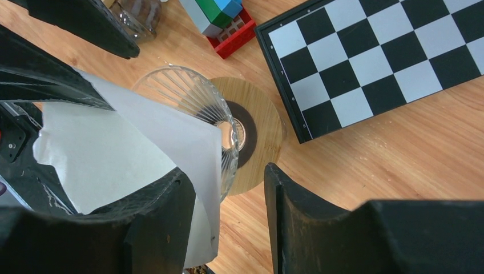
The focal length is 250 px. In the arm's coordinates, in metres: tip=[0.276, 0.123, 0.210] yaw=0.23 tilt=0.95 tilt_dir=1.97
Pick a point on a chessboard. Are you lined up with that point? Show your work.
Chessboard: pixel (362, 55)
Going straight down, the gripper lands at: (247, 161)
Gap right in the image ≈ 0.111 m
Gap up in the image ≈ 0.116 m
Image right, in the arm's axes = (cos(yaw), sin(yaw)) = (cos(0.23), sin(0.23)) = (0.974, 0.228)
Image up, in the arm's axes = (-sin(yaw), cos(yaw)) = (-0.228, 0.974)
Move = gap right × image right + gap up × image up = 0.111 × (0.974, 0.228) + 0.116 × (-0.228, 0.974) = (0.082, 0.138) m
Goal = tip + move = (0.276, 0.123) + (0.082, 0.138) = (0.358, 0.261) m
Distance to move = √(0.082² + 0.138²) = 0.161 m
Lined up (within 0.02 m)? 0.161 ≥ 0.02, so no
